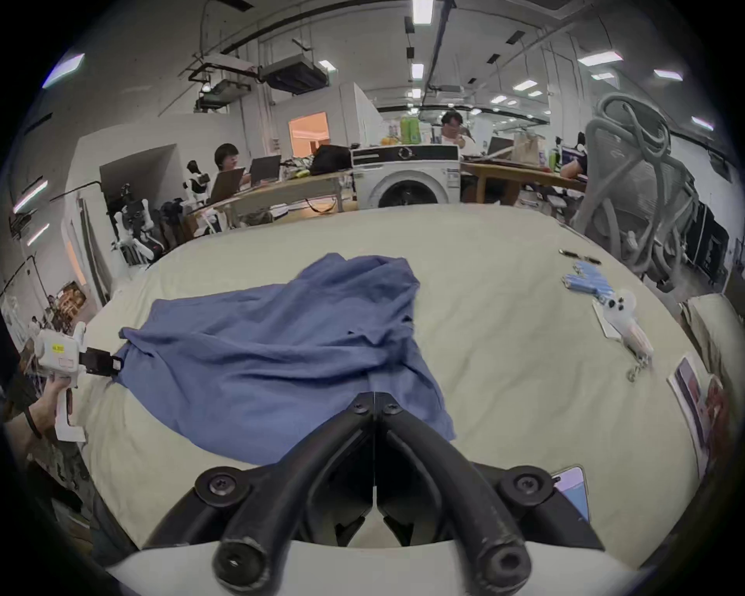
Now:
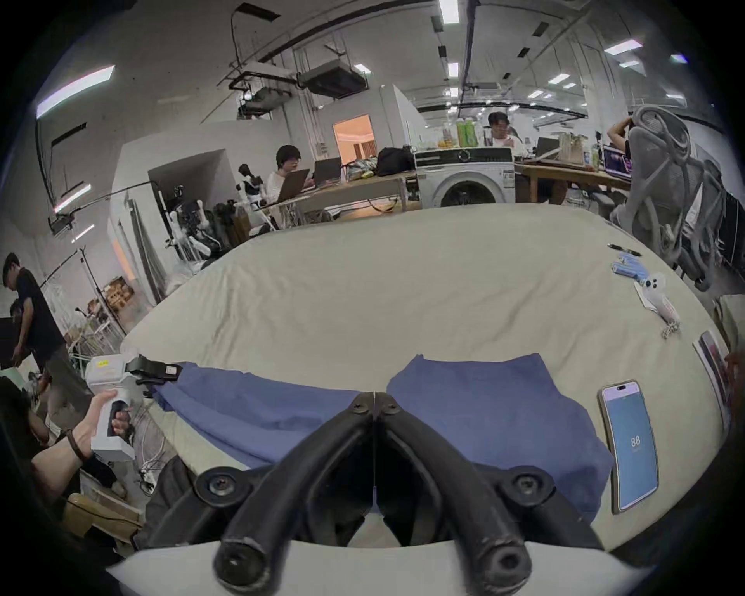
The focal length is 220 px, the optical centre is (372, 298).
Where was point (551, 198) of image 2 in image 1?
[503, 199]
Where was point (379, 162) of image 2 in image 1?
[315, 160]
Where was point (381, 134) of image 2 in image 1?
[336, 133]
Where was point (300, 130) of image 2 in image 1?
[255, 126]
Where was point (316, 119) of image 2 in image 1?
[272, 115]
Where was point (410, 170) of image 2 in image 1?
[347, 168]
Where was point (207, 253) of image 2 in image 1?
[150, 256]
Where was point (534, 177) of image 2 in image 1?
[482, 177]
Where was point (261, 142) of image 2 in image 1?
[213, 137]
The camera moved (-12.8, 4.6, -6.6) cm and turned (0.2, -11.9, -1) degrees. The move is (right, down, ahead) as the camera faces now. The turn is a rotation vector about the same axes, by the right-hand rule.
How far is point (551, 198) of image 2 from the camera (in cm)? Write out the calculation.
In image 1: (503, 199)
Lens distortion: too large to triangulate
Depth ≈ 138.9 cm
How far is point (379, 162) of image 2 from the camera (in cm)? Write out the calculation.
In image 1: (315, 160)
Lens distortion: too large to triangulate
Depth ≈ 117.2 cm
